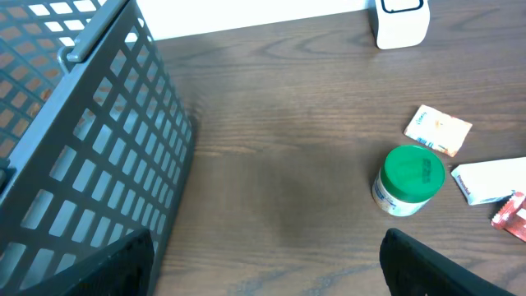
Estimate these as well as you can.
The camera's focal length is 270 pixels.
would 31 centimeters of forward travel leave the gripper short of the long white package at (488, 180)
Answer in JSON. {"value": false}
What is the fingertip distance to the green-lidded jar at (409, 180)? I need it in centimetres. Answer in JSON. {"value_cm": 26.7}
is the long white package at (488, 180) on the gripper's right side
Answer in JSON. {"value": true}
